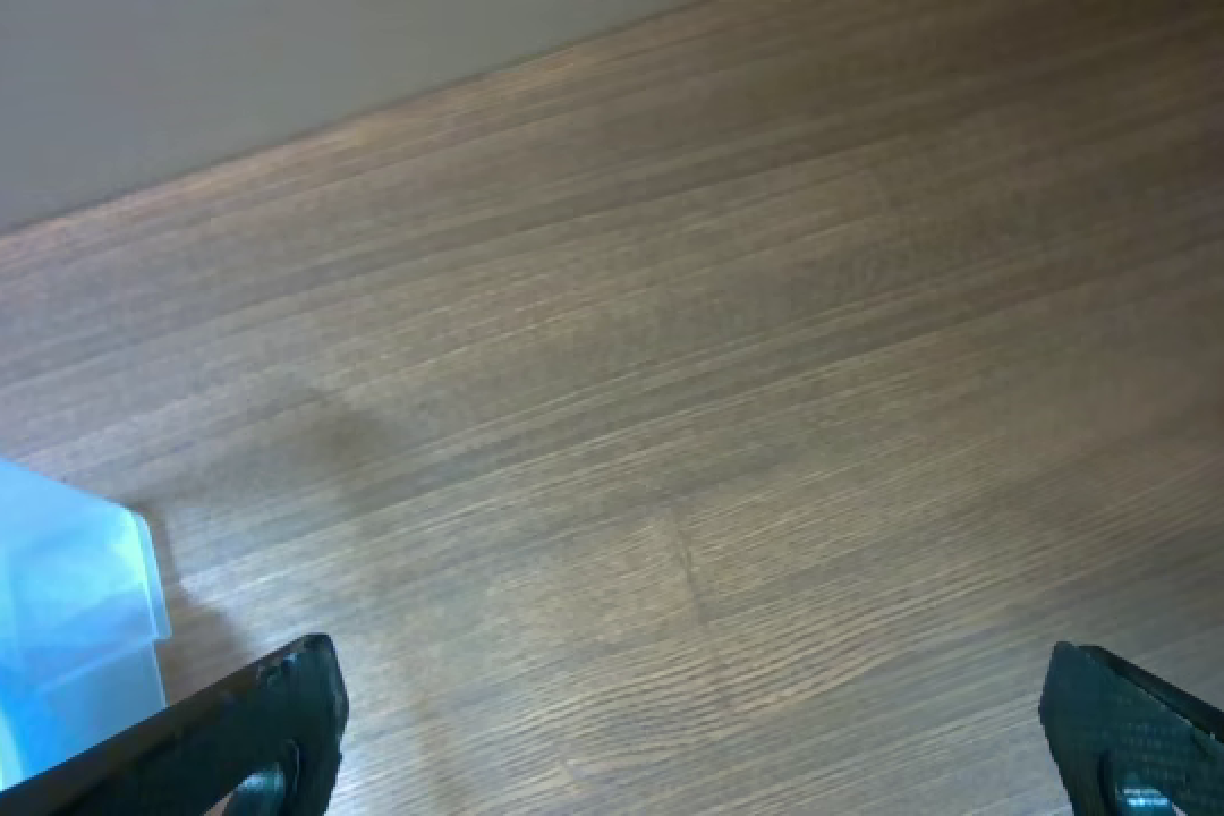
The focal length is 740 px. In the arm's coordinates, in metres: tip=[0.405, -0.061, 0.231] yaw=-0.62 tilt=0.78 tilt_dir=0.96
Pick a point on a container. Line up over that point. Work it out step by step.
Container: pixel (80, 619)
Going straight down, the gripper lands at: (714, 673)
Gap right in the image ≈ -0.242 m
Gap up in the image ≈ 0.015 m
Image right, in the arm's axes = (cos(yaw), sin(yaw)) = (cos(-0.62), sin(-0.62)) = (0.814, -0.581)
Image up, in the arm's axes = (-sin(yaw), cos(yaw)) = (0.581, 0.814)
Move = gap right × image right + gap up × image up = -0.242 × (0.814, -0.581) + 0.015 × (0.581, 0.814) = (-0.188, 0.153) m
Goal = tip + move = (0.405, -0.061) + (-0.188, 0.153) = (0.217, 0.092) m
Distance to move = √((-0.188)² + 0.153²) = 0.242 m
Already lined up (within 0.02 m)? 0.242 ≥ 0.02, so no
